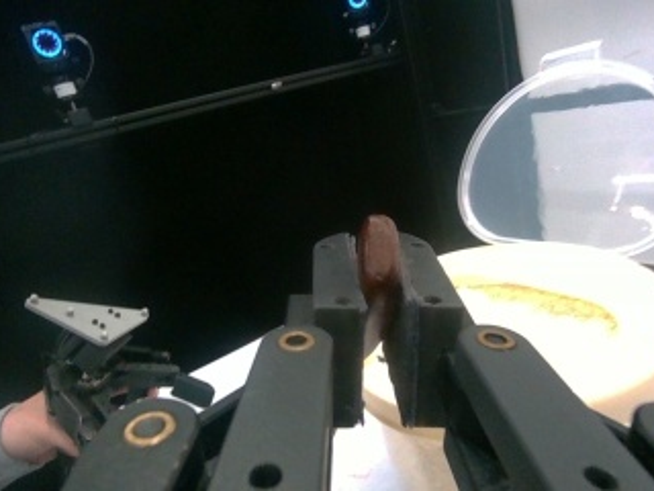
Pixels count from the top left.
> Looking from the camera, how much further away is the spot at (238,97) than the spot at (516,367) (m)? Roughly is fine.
About 1.17 metres.
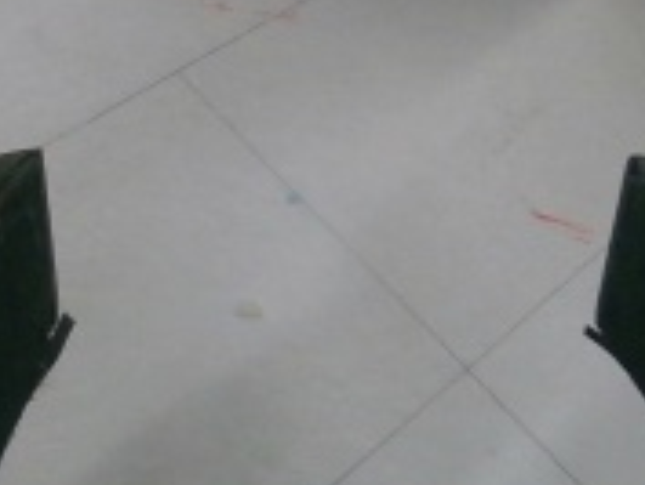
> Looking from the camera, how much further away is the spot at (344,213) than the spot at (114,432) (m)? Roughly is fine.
About 0.03 metres.
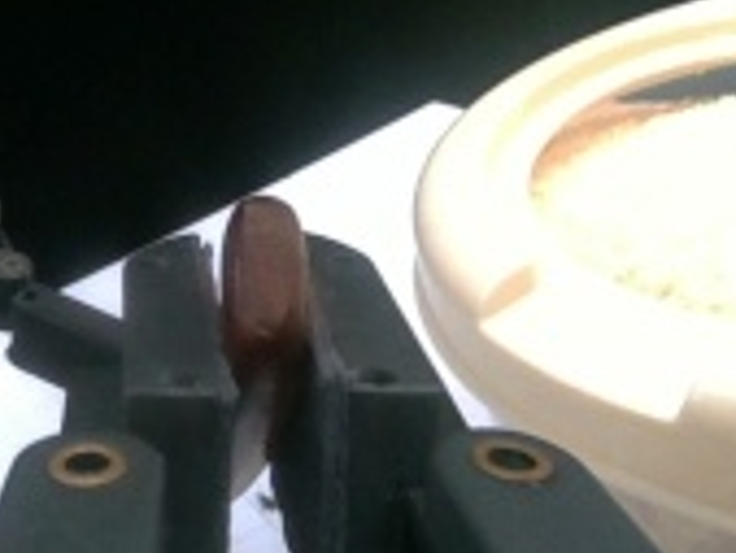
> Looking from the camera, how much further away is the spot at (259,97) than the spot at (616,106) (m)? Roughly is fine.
About 1.07 metres.
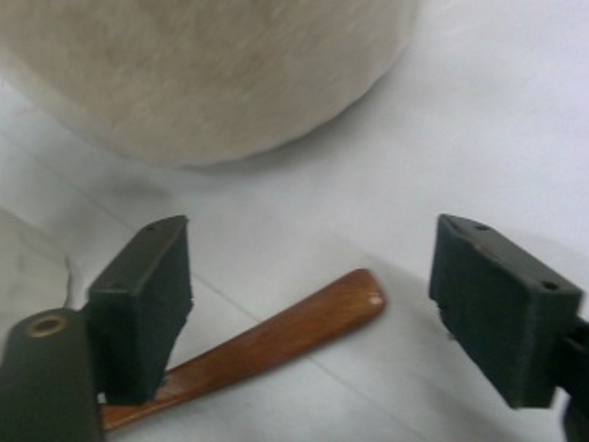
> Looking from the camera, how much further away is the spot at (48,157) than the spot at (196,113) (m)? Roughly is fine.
About 0.08 metres.
